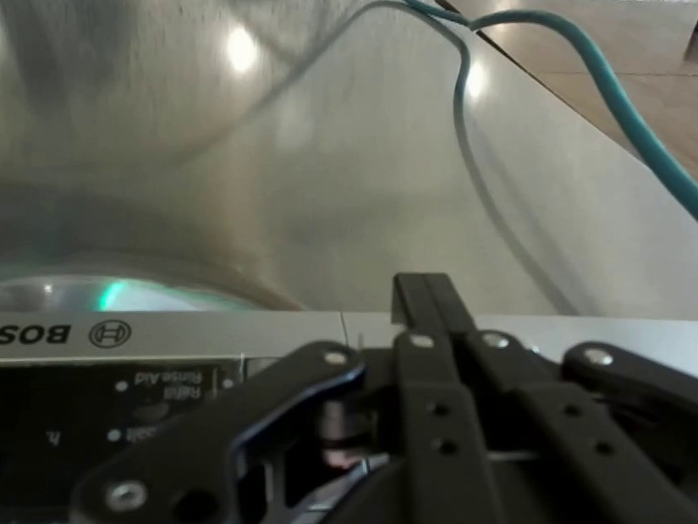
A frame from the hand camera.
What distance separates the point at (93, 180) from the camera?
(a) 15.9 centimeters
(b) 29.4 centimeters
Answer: b
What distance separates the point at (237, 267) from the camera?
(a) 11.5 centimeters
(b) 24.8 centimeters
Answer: b
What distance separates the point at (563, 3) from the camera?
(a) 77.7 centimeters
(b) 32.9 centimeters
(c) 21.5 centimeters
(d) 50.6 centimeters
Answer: a
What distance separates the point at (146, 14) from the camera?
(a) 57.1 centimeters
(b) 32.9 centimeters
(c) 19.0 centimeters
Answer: a
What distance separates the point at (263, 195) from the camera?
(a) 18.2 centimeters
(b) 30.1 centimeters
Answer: b
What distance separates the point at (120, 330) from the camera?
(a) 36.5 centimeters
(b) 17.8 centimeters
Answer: b
